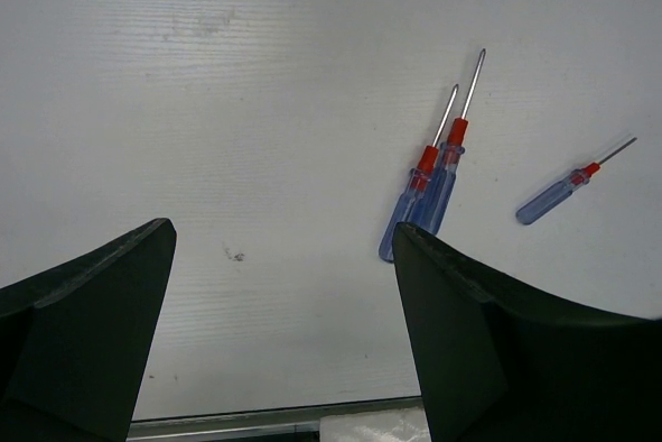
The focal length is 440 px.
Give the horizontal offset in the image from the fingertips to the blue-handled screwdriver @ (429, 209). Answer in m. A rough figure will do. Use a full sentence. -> In the left-right direction, the blue-handled screwdriver @ (429, 209) is displaced from the claw by 0.11 metres right.
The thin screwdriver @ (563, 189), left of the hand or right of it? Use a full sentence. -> The lateral correction needed for the thin screwdriver @ (563, 189) is to the right.
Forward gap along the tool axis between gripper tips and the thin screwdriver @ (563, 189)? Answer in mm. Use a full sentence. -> For the fingertips to be even with the thin screwdriver @ (563, 189), the arm must advance 153 millimetres.
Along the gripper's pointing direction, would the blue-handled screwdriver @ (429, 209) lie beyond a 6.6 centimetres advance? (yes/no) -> yes
